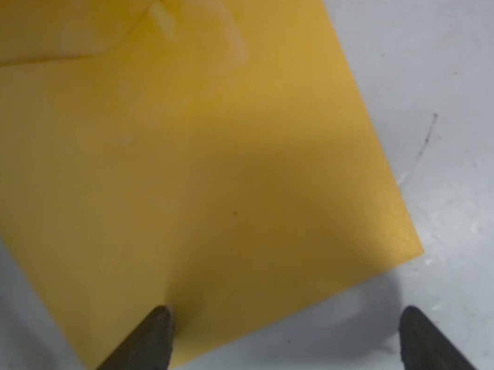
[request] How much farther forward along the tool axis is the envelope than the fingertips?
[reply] Around 1.6 centimeters
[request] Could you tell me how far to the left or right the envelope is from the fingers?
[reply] Left: 4.2 centimeters
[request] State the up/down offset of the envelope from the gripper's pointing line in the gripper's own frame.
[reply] Up: 5.1 centimeters
